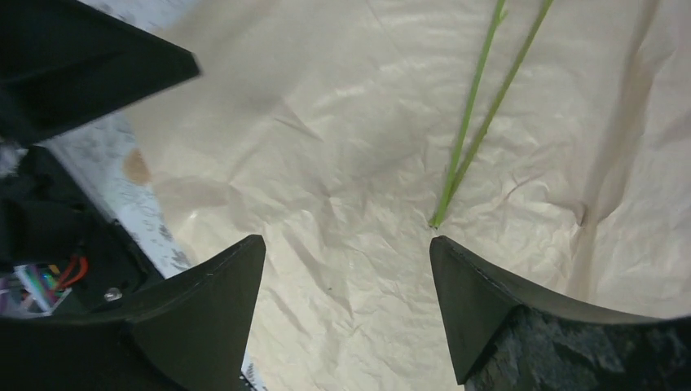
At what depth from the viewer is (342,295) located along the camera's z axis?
1.027 ft

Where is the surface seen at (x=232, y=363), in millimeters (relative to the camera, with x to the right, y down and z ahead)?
(-37, 52, 110)

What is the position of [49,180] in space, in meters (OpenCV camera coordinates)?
(-0.321, -0.021, 0.373)

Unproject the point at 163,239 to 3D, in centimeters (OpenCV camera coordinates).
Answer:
(-18.6, 4.0, 35.2)

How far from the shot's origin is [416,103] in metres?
0.313

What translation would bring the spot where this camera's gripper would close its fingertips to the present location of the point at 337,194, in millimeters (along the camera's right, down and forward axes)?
(-9, -23, 165)

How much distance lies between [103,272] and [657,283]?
1.486ft

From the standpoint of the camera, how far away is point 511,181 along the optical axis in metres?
0.288

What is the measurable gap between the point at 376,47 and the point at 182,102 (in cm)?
19.9

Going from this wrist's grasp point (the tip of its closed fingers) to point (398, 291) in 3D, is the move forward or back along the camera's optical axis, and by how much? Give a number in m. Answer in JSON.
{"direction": "forward", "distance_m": 0.157}

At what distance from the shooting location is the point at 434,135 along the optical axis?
12.15 inches

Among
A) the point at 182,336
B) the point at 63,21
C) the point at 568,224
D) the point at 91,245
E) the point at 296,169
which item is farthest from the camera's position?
the point at 91,245

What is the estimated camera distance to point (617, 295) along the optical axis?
8.68 inches

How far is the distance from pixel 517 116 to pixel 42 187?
480 mm

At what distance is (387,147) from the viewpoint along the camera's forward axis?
1.030ft

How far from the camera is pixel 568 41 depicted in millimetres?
292

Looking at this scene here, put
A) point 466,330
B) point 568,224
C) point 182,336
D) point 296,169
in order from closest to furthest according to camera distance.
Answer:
point 182,336 → point 466,330 → point 568,224 → point 296,169

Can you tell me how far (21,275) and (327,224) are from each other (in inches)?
13.59

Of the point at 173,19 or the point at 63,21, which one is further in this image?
the point at 173,19

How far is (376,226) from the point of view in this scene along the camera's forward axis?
31.2 centimetres

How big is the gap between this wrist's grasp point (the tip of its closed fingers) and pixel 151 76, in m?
0.125

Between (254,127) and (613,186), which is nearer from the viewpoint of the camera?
(613,186)

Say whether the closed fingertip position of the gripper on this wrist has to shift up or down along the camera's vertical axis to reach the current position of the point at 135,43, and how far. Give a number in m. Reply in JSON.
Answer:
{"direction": "up", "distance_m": 0.091}

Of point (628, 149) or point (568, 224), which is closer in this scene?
point (628, 149)

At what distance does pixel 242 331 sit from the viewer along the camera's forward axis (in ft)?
0.394

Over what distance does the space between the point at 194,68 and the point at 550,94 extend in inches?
10.72

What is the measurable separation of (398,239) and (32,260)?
32.6 cm
